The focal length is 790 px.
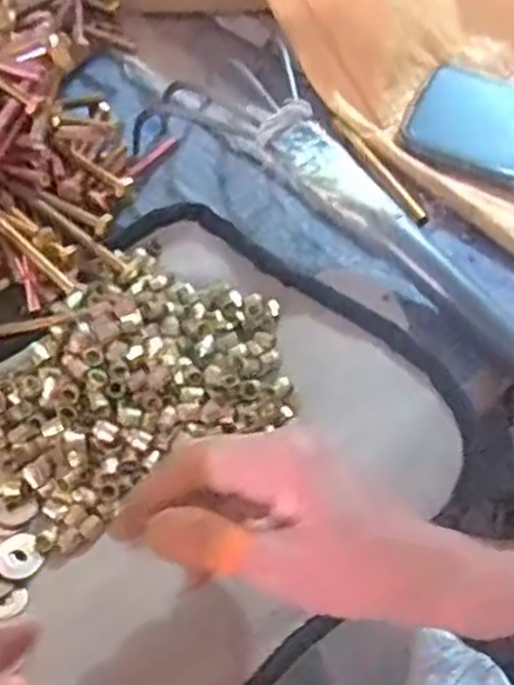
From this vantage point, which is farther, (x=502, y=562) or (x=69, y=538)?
(x=69, y=538)

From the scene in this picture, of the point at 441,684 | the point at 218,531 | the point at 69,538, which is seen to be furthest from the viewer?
the point at 441,684

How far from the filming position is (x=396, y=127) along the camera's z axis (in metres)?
0.570

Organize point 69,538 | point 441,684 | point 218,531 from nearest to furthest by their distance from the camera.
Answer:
1. point 218,531
2. point 69,538
3. point 441,684

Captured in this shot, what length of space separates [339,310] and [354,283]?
3.1 centimetres

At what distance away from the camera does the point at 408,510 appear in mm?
298

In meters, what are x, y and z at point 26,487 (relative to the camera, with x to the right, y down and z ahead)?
(-0.114, 0.072, 0.376)

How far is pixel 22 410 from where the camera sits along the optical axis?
0.389 metres

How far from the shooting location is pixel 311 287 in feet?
1.540

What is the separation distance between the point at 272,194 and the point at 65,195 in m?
0.134

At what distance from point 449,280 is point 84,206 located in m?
0.214

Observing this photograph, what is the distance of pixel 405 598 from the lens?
0.286 metres

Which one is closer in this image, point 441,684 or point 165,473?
point 165,473

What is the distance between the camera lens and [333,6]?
56.0 cm

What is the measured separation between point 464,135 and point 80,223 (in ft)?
0.849

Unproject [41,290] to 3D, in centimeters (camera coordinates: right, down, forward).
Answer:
(-11.8, -2.7, 43.7)

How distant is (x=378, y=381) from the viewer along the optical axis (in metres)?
0.437

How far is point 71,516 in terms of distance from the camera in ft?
1.219

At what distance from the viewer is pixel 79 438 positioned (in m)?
0.386

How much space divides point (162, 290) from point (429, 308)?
0.497ft

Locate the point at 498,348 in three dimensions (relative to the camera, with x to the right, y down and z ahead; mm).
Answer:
(135, 6, 455)

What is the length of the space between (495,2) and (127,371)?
38.7cm
